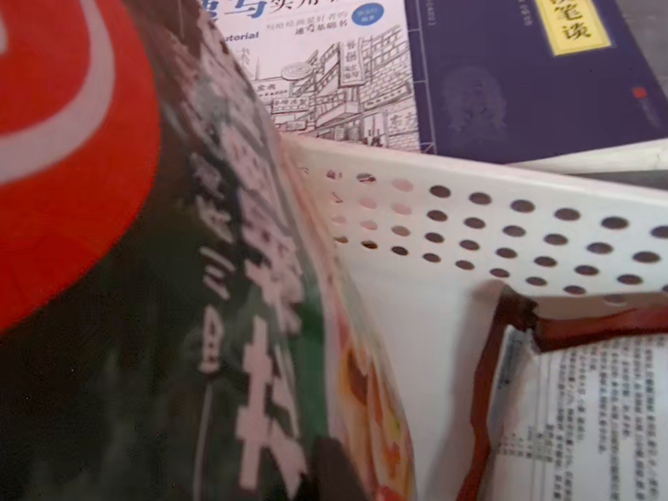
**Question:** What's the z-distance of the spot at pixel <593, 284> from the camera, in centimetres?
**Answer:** 21.4 centimetres

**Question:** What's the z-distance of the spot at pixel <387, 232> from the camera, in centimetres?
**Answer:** 22.4 centimetres

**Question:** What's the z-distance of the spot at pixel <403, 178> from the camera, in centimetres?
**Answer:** 19.3 centimetres

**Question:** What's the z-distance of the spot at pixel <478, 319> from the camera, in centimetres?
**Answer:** 24.3 centimetres

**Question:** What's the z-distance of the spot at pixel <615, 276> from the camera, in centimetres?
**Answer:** 20.6 centimetres

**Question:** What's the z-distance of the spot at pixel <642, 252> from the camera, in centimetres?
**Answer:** 19.3 centimetres

